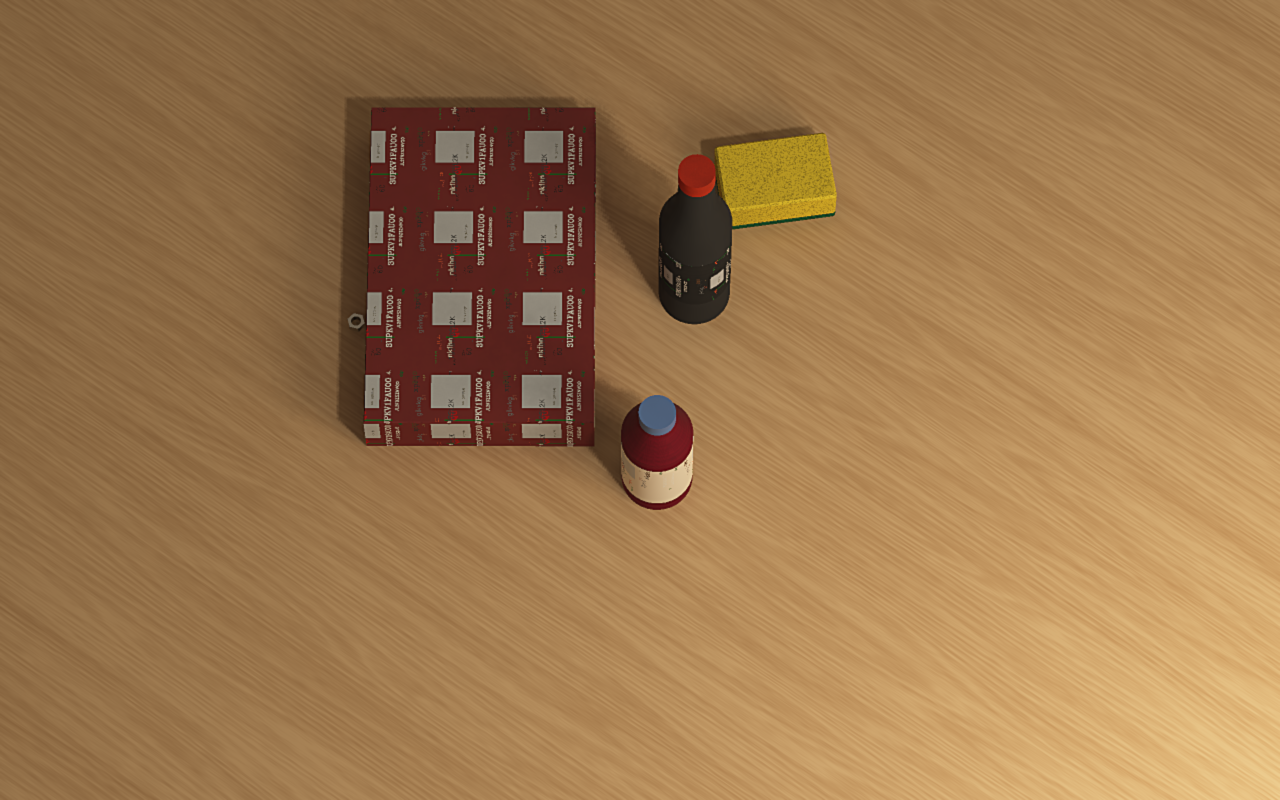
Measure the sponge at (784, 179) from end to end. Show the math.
Real span ~ 9.7 cm
Edge pixels: (718, 188), (832, 173)
Span in pixels = sqrt((832 - 718)**2 + (188 - 173)**2) = 115 px
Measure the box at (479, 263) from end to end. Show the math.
Real span ~ 29.6 cm
Edge pixels: (479, 107), (479, 445)
Span in pixels = 445 - 107 = 338 px
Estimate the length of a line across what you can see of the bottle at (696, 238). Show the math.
Real span ~ 5.9 cm
Edge pixels: (659, 238), (731, 238)
Span in pixels = 731 - 659 = 72 px
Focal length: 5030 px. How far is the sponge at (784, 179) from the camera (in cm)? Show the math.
Depth = focal length * real span / span in pixels = 5030 * 9.7 / 115 = 424.3 cm
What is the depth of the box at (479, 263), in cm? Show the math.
Depth = focal length * real span / span in pixels = 5030 * 29.6 / 338 = 440.5 cm
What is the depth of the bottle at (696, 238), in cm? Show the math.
Depth = focal length * real span / span in pixels = 5030 * 5.9 / 72 = 412.2 cm
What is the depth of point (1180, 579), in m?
4.12
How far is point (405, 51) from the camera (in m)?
4.32
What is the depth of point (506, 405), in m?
4.13
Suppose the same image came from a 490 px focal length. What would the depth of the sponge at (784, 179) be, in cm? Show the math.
Depth = focal length * real span / span in pixels = 490 * 9.7 / 115 = 41.3 cm
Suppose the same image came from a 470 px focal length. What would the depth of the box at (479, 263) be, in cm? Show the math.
Depth = focal length * real span / span in pixels = 470 * 29.6 / 338 = 41.2 cm
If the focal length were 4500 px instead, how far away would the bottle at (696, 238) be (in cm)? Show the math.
Depth = focal length * real span / span in pixels = 4500 * 5.9 / 72 = 368.8 cm
